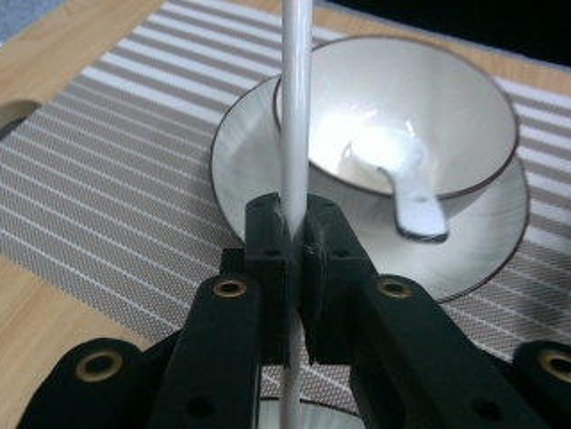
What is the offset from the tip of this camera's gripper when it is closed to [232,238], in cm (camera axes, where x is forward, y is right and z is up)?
(11.7, -3.2, -0.7)

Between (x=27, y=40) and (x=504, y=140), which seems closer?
(x=504, y=140)

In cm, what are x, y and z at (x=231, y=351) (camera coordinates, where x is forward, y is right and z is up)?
(5.7, -0.8, -2.0)

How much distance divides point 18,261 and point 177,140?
12.7 cm

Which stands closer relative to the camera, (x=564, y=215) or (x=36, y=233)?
(x=36, y=233)

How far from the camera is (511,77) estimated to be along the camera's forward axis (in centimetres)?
32.8

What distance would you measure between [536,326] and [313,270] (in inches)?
7.21

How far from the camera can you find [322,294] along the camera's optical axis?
80mm

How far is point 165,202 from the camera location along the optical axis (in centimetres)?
24.2

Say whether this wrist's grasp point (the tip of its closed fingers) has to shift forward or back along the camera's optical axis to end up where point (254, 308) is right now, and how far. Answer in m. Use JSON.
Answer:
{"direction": "back", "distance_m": 0.047}

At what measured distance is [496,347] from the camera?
20.5cm

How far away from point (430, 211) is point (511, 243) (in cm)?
9.0

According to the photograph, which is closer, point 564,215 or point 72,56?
point 564,215

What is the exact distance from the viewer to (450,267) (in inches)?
8.35

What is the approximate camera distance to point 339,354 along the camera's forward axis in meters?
0.084

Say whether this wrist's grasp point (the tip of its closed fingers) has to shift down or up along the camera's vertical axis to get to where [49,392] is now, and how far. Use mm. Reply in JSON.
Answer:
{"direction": "down", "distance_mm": 17}

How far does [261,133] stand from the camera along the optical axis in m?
0.253

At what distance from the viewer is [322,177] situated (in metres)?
0.168

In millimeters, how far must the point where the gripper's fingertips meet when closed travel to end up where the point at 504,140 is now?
134

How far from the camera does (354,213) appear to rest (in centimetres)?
17.7

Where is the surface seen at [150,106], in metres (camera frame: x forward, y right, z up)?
(0.290, -0.104, 0.083)

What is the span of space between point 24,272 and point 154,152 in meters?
0.111

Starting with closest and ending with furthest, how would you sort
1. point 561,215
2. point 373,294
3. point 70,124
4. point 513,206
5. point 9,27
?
point 373,294, point 513,206, point 561,215, point 70,124, point 9,27

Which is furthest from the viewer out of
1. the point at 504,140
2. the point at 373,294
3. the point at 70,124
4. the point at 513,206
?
the point at 70,124

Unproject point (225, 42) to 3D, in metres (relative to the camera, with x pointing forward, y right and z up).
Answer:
(0.338, -0.053, 0.152)

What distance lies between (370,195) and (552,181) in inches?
6.92

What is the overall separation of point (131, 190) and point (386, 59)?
0.175 meters
